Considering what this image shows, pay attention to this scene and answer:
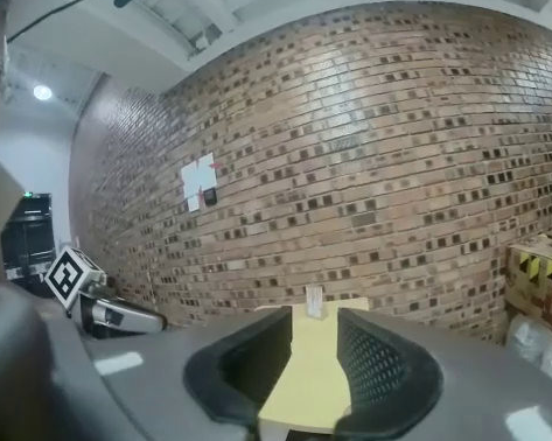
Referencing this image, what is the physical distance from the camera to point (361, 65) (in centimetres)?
66.2

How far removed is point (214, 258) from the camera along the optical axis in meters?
1.098

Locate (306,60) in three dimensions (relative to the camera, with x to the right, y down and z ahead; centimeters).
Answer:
(12.7, -90.2, 77.7)

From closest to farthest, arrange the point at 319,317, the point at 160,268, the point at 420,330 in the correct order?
1. the point at 420,330
2. the point at 319,317
3. the point at 160,268

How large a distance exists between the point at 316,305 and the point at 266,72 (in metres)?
1.277

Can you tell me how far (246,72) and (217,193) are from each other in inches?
30.63

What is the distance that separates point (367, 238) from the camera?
0.722 metres

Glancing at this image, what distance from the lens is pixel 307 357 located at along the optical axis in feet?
1.539

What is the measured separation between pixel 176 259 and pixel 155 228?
0.340 m

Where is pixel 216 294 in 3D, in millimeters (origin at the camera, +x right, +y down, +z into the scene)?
(-404, 483, 1122)

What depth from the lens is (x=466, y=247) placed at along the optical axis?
0.517 metres

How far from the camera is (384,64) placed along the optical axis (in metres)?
0.611

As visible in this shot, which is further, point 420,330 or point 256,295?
point 256,295

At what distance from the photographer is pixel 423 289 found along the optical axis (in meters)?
0.615

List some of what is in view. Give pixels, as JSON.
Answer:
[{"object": "table", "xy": [304, 392]}]

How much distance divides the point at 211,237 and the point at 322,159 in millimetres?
791

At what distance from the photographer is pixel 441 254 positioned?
574mm

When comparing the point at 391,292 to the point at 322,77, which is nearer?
the point at 391,292
